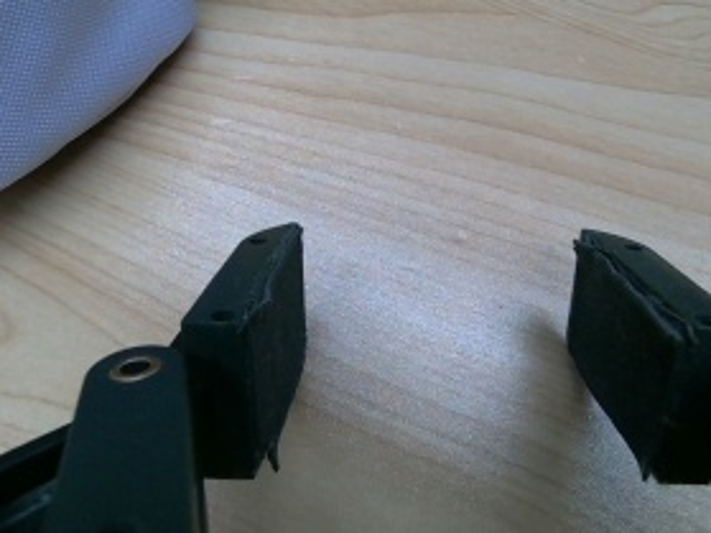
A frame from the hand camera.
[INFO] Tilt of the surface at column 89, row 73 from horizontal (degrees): 79
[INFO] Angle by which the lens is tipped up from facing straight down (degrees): 28
